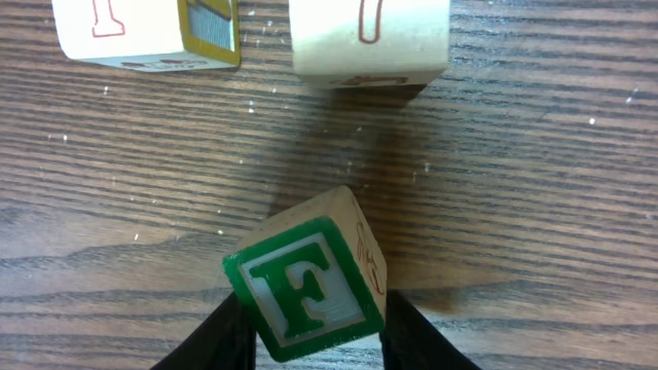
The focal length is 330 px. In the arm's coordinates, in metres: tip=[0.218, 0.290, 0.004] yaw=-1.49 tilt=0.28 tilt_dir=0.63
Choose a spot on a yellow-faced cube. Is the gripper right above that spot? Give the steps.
Yellow-faced cube: at (150, 29)
Where the gripper would land: (325, 306)
Offset right in the image ≈ -0.035 m
Offset up in the image ≈ 0.071 m
Image right, in the arm's axes = (cos(yaw), sin(yaw)) = (cos(-1.49), sin(-1.49)) = (0.081, -0.997)
Image up, in the arm's axes = (-sin(yaw), cos(yaw)) = (0.997, 0.081)
Move = offset right × image right + offset up × image up = -0.035 × (0.081, -0.997) + 0.071 × (0.997, 0.081) = (0.068, 0.041) m
Target = tip + move = (0.218, 0.290) + (0.068, 0.041) = (0.286, 0.331) m
Length of the move = √(0.068² + 0.041²) = 0.079 m
Lined up (within 0.02 m)? 0.079 ≥ 0.02, so no
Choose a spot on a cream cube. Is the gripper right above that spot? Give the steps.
Cream cube: at (369, 37)
Where the gripper would land: (325, 306)
Offset right in the image ≈ 0.011 m
Offset up in the image ≈ 0.067 m
Image right, in the arm's axes = (cos(yaw), sin(yaw)) = (cos(-1.49), sin(-1.49)) = (0.081, -0.997)
Image up, in the arm's axes = (-sin(yaw), cos(yaw)) = (0.997, 0.081)
Move = offset right × image right + offset up × image up = 0.011 × (0.081, -0.997) + 0.067 × (0.997, 0.081) = (0.068, -0.006) m
Target = tip + move = (0.218, 0.290) + (0.068, -0.006) = (0.286, 0.284) m
Length of the move = √(0.068² + (-0.006)²) = 0.068 m
Lined up (within 0.02 m)? 0.068 ≥ 0.02, so no
